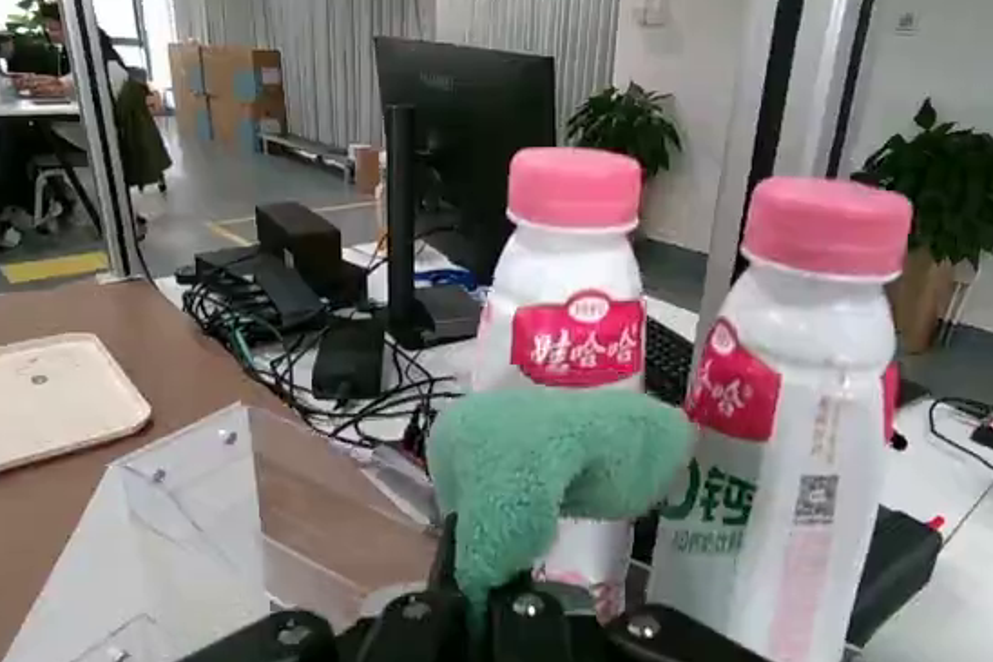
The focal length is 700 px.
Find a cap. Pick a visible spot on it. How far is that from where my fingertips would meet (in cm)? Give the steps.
Where the fingertips would meet: pixel (495, 569), depth ~ 15.6 cm
Cap: pixel (814, 225), depth ~ 17.0 cm
Ahead = object depth - fingertip depth = 17.0 - 15.6 = 1.4 cm
Right of the fingertips ~ 7.7 cm
Down from the fingertips ~ -7.8 cm
Straight-line distance = sqrt(ahead**2 + right**2 + down**2) = sqrt(1.4**2 + 7.7**2 + (-7.8)**2) = 11.0 cm
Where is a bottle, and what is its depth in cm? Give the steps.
Pixel: (767, 525)
Edge pixels: (685, 401), (887, 445)
Span in pixels = sqrt((887 - 685)**2 + (445 - 401)**2) = 207 px
True span ~ 5.3 cm
Depth = focal length * true span / span in pixels = 700 * 5.3 / 207 = 17.9 cm
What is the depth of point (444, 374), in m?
0.945
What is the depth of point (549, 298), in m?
0.207
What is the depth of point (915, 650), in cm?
54.9
